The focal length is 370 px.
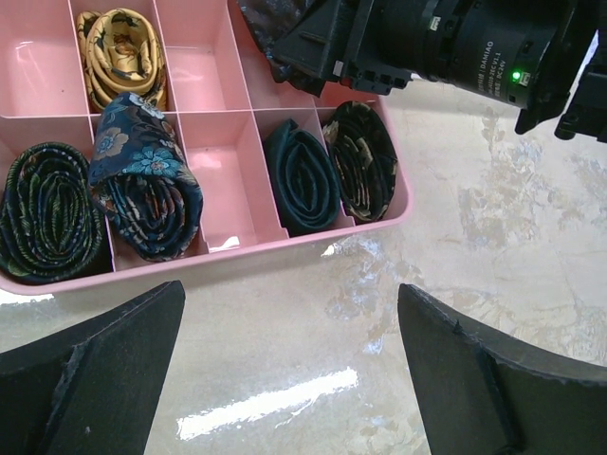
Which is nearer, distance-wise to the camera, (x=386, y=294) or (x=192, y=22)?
(x=192, y=22)

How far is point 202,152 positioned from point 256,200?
0.231ft

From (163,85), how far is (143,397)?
0.243 metres

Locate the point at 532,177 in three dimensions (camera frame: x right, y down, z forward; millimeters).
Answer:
(325, -77, 535)

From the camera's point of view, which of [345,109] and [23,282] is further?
[345,109]

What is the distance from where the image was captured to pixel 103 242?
23.9 centimetres

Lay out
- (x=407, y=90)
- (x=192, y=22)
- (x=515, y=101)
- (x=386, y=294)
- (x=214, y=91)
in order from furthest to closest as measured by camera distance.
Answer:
(x=407, y=90) → (x=386, y=294) → (x=214, y=91) → (x=192, y=22) → (x=515, y=101)

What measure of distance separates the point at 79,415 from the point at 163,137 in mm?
204

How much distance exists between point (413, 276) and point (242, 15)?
305 millimetres

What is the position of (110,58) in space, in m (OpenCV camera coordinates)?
(-0.147, -0.127, 0.270)

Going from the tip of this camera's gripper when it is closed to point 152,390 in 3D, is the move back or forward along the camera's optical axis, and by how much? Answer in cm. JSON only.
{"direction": "back", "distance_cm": 3.0}

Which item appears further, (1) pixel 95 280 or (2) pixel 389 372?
(2) pixel 389 372

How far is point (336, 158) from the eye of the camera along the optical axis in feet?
1.154

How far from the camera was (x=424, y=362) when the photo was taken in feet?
0.376

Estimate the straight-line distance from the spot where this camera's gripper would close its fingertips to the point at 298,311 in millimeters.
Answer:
206

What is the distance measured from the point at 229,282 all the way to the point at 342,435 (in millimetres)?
176

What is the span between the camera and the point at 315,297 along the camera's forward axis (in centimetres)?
35.9

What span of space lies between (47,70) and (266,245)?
0.791 ft

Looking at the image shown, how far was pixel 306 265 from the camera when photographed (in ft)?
1.190

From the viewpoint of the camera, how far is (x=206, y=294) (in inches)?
12.57

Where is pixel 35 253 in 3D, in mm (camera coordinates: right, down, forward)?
(-170, 14, 226)

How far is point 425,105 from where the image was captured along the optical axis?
0.482 metres

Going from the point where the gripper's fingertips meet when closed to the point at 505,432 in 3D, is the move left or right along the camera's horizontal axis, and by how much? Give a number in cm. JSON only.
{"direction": "right", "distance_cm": 4.5}

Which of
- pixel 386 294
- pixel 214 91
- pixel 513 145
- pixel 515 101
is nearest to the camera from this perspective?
pixel 515 101

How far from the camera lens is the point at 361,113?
34.1 centimetres

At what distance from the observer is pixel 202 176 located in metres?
0.337

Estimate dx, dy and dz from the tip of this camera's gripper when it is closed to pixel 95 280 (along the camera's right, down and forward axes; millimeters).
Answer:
(-117, 5, 66)
